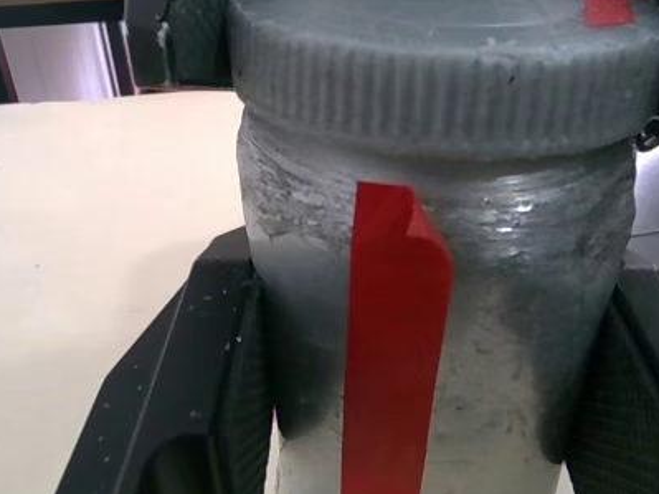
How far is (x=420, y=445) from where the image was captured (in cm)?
7.1

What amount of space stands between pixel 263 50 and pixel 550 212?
3.1 centimetres

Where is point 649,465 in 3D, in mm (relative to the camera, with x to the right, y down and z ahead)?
(31, 21, 62)

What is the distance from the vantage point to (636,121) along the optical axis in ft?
0.196

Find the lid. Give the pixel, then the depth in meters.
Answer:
(448, 25), 0.057 meters

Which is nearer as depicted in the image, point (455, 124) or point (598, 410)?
point (455, 124)

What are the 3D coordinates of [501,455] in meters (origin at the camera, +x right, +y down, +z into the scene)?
(0.019, 0.023, 0.074)

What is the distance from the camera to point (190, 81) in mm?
66

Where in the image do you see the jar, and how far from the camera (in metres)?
[418, 347], 0.065 metres

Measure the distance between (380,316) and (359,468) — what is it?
21 millimetres

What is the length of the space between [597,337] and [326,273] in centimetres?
3.3

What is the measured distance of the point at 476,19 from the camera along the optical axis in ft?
0.195

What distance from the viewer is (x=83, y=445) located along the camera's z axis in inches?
2.47

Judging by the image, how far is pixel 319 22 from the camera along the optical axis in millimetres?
58

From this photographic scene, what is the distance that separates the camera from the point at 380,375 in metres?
0.067

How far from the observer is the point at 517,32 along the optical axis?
56 mm

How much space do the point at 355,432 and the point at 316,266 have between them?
0.019 meters

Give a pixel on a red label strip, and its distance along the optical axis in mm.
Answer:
(392,380), 67 mm
